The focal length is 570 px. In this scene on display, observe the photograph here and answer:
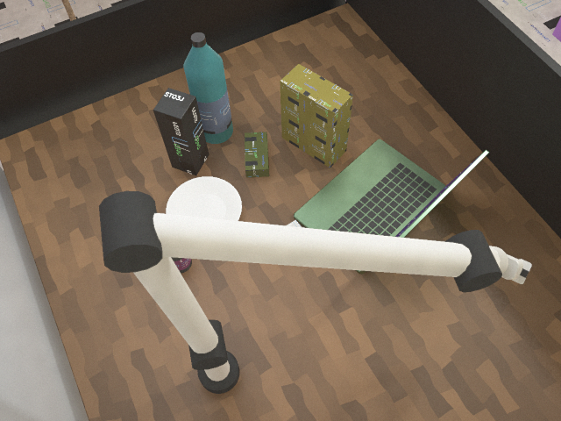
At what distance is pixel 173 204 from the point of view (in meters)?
1.33

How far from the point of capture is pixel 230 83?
1546 mm

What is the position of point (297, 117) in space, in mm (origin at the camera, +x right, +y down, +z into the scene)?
(40, -219, 1326)

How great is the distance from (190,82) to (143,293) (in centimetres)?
47.8

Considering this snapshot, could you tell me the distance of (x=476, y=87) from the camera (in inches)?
51.89

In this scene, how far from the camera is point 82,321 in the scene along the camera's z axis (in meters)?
1.21

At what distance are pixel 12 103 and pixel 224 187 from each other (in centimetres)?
60.3

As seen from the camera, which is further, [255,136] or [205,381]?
[255,136]

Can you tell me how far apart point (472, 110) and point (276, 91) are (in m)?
0.51

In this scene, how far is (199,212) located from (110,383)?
42.2cm

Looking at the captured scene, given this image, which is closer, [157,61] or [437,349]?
[437,349]

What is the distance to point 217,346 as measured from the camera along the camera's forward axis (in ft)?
3.13

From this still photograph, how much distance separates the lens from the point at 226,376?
1105mm

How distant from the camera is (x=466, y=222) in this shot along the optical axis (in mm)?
1305

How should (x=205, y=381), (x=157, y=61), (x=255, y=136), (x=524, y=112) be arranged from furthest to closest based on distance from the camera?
1. (x=157, y=61)
2. (x=255, y=136)
3. (x=524, y=112)
4. (x=205, y=381)

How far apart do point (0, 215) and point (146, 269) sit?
81.8cm

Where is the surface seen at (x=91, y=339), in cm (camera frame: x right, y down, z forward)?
(-39.6, 27.1, 118.7)

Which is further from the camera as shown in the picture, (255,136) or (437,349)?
(255,136)

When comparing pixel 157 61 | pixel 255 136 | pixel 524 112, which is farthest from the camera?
pixel 157 61

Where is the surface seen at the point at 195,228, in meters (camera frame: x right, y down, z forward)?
(-0.094, 0.020, 0.626)

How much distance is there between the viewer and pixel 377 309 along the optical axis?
1204mm

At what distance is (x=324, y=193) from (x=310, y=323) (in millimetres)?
318

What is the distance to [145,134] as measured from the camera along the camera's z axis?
1463 mm
